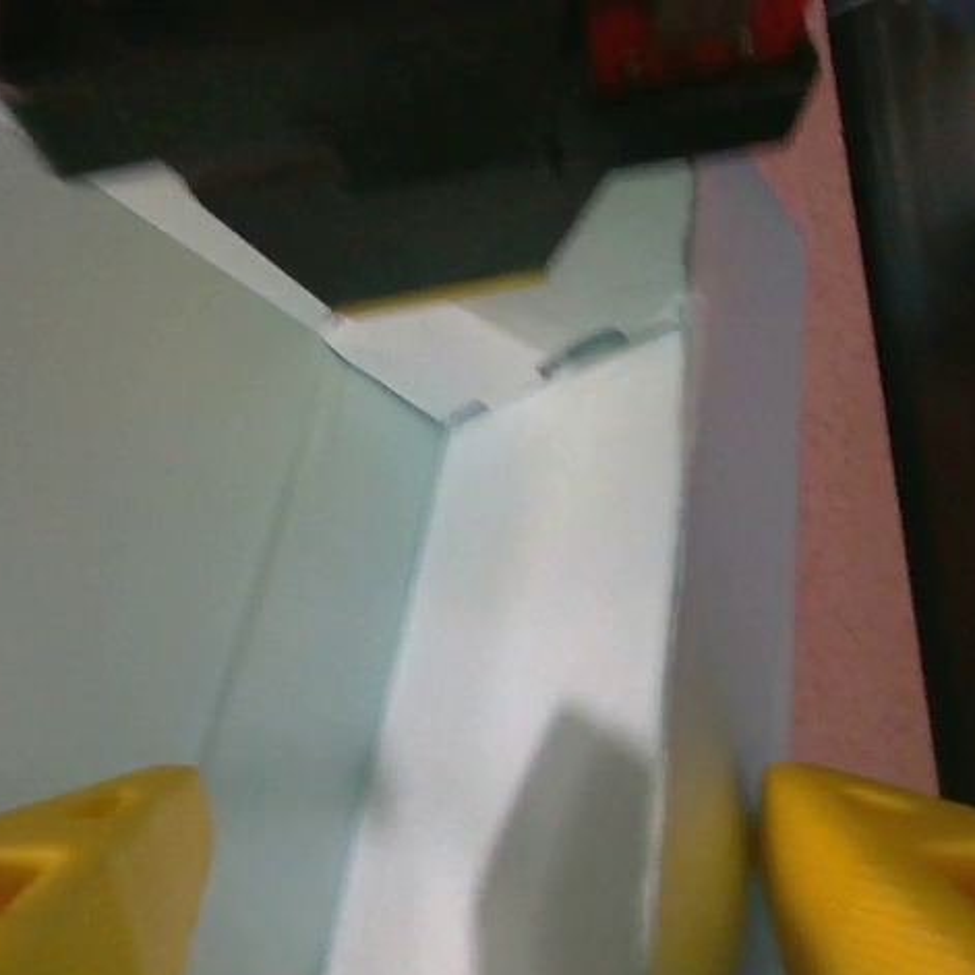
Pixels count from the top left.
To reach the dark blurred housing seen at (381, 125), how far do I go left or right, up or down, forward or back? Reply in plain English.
Relative to the jaws and in their own frame, the dark blurred housing seen at (381, 125) is 0.3 in left, 2.8 in up and 0.1 in forward.

